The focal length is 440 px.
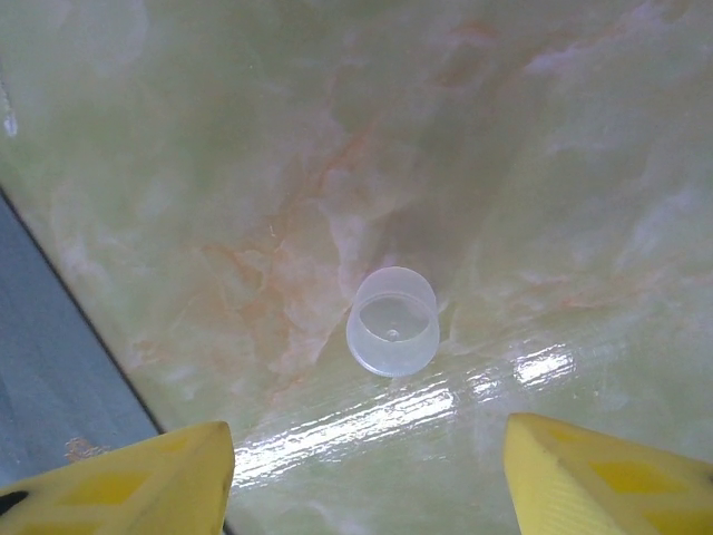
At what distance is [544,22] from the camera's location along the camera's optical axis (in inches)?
4.51

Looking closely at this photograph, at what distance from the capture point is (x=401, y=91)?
123 millimetres

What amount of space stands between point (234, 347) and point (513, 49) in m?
0.126

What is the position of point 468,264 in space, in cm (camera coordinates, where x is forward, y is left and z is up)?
(13.3, -3.3, 0.1)

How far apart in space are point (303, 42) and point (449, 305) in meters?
0.089

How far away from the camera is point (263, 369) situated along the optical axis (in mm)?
151

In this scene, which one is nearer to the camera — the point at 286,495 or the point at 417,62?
the point at 417,62

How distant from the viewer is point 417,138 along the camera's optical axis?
12.6 cm

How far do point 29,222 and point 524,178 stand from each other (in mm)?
162

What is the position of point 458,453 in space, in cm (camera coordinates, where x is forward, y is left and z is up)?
(15.1, -3.4, -6.4)

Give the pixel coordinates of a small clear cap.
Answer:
[392,321]

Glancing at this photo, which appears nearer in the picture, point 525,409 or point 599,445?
point 599,445

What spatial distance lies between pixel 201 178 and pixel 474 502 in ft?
0.478

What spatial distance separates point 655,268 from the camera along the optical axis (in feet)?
0.418

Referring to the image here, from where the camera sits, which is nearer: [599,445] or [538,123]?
[599,445]

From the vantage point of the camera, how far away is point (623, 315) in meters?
0.132

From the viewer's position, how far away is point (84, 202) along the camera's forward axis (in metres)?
0.142

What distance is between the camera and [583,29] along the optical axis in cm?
11.4
